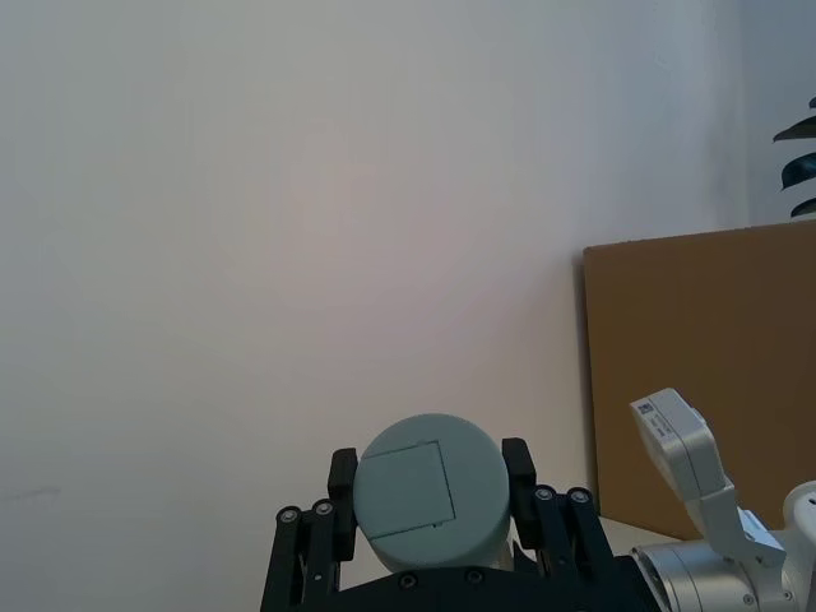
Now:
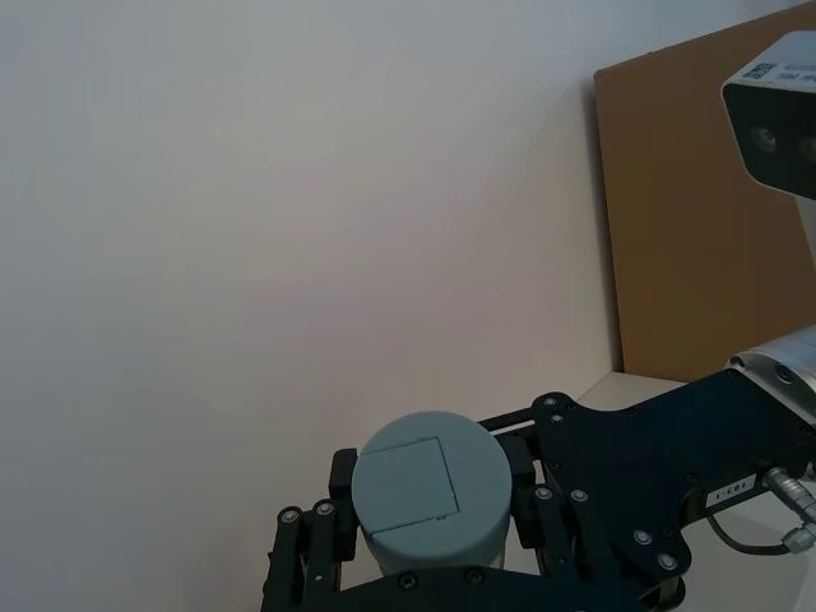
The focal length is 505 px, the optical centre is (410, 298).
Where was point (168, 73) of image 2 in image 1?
[250, 239]
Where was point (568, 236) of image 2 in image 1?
[554, 385]
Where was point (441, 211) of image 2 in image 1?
[447, 358]
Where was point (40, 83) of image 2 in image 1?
[158, 245]
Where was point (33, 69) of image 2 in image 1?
[156, 235]
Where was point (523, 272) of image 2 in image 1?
[512, 415]
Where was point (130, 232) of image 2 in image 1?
[198, 363]
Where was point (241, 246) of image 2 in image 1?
[281, 380]
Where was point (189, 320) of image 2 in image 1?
[229, 441]
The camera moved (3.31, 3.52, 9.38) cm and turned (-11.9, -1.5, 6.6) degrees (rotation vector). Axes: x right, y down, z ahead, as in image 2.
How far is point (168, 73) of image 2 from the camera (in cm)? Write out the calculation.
Match in image 1: (250, 239)
Lens distortion: small
With the camera's turn undone = (250, 239) rotated by (11.9, 1.5, -6.6) degrees = (246, 149)
Parallax in x = 246 - 168 = 78 px
Pixels from centre = 246 - 410 = -164 px
Depth = (focal length * move right - pixels from centre * move ahead) / parallax = (505 * 3.31 - (-164) * 9.38) / 78 = (1671.55 - (-1538.32)) / 78 = 3209.87 / 78 = 41.2 cm
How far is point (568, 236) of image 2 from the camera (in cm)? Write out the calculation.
Match in image 1: (554, 385)
Lens distortion: small
With the camera's turn undone = (554, 385) rotated by (11.9, 1.5, -6.6) degrees = (570, 262)
Parallax in y = 262 - 236 = 26 px
Pixels from centre = 262 - 298 = -36 px
Depth = (focal length * move down - pixels from centre * move ahead) / parallax = (505 * 3.52 - (-36) * 9.38) / 26 = (1777.6 - (-337.68)) / 26 = 2115.28 / 26 = 81.4 cm
